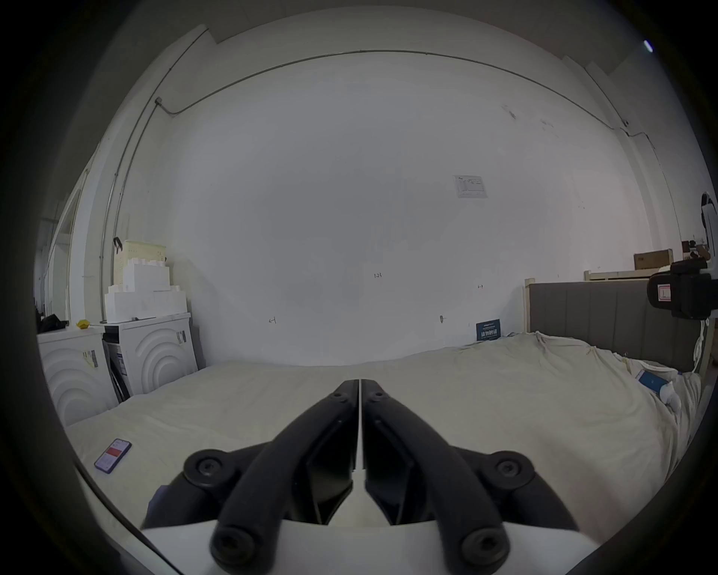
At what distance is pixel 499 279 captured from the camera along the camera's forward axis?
3.704 ft

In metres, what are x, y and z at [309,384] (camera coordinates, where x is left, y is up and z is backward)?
(0.216, -0.416, -0.844)

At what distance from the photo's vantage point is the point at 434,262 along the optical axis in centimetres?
115.0

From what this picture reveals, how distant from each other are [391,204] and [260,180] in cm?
87.3

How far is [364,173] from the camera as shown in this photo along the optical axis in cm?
116.9

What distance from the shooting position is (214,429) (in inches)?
17.57

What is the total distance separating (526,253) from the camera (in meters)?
1.117

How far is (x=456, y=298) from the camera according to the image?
3.742 ft

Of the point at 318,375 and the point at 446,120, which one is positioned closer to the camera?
the point at 318,375

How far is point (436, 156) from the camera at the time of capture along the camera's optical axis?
1.153m

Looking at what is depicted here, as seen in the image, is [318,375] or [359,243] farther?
[359,243]

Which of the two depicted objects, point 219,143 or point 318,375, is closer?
point 318,375

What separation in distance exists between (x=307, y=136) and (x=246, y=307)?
1207 mm

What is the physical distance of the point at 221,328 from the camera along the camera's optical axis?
1.203m

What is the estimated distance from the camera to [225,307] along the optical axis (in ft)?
3.949

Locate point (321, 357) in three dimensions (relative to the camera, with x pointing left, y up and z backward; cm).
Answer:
(22.2, -39.8, -116.3)

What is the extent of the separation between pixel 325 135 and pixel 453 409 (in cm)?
161.8

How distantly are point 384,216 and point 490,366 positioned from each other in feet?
3.076

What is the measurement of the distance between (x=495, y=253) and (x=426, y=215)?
500mm

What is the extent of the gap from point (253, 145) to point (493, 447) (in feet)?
6.520

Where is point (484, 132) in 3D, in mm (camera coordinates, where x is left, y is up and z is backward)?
(-939, 1173, -1128)
